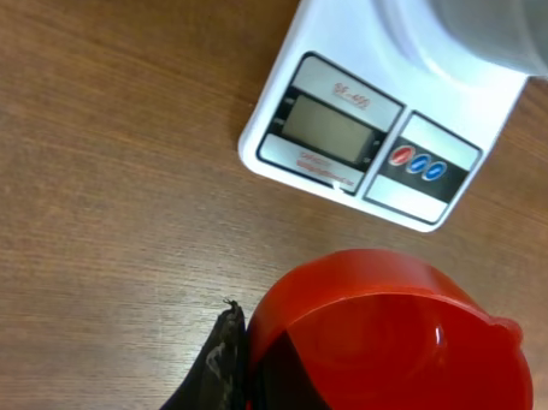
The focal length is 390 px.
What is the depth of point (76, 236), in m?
0.184
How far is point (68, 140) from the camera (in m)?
0.170
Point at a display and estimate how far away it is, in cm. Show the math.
Pixel: (318, 125)
Edge pixels: (320, 149), (337, 112)
Size in the image = sqrt((337 - 320)**2 + (149 - 112)**2) = 41 px
Physical size ~ 2.0 cm
Distance = focal length * physical size / size in the image = 390 * 2.0 / 41 = 19.0 cm
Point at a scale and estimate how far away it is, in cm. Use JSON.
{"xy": [384, 105], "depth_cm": 20.3}
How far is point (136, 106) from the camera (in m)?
0.177
